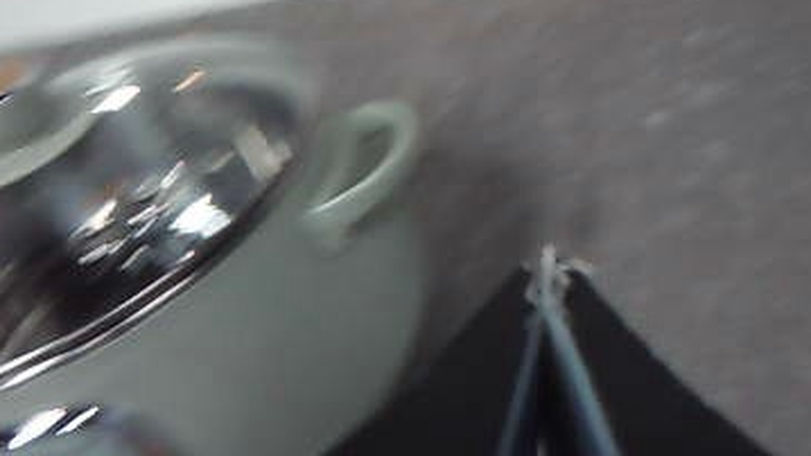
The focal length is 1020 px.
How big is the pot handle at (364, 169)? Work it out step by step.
Actual span ≈ 6.8 cm
Edge pixels: (339, 248), (386, 101)
Span in pixels = √((386 - 339)² + (248 - 101)²) = 154 px
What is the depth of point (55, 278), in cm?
50.2
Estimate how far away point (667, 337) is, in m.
0.448
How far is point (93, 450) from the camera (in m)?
0.355
